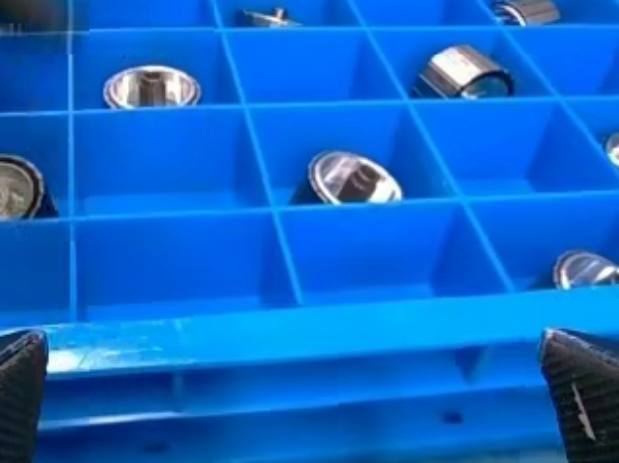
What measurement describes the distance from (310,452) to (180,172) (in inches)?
4.22

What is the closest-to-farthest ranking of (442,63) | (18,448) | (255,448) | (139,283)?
1. (18,448)
2. (255,448)
3. (139,283)
4. (442,63)

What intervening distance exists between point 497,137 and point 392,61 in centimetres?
5.0

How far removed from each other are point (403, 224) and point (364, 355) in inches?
2.88

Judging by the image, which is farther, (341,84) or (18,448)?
(341,84)

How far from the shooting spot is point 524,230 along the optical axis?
0.232 meters

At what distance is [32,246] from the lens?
7.67 inches

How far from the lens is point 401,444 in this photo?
0.189 m

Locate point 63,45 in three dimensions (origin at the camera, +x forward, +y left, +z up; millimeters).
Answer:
(261, 85, 65)

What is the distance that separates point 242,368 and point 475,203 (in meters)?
0.096

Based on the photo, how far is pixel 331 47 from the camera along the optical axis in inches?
11.32

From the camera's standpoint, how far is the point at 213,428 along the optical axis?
0.168 meters

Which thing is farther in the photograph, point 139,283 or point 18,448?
point 139,283

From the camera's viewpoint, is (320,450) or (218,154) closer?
(320,450)

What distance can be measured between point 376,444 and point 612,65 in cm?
19.9

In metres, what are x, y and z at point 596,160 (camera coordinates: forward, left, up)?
(0.250, -0.088, 0.021)

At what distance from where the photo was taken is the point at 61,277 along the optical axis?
0.664 ft

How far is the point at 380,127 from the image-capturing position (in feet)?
0.842

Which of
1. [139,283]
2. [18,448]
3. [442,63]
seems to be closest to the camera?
[18,448]

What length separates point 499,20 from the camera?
326 millimetres

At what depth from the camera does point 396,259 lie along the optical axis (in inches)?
9.00

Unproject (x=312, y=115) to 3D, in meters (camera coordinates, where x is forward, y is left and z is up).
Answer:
(0.248, -0.001, 0.036)

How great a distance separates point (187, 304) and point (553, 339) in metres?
0.133
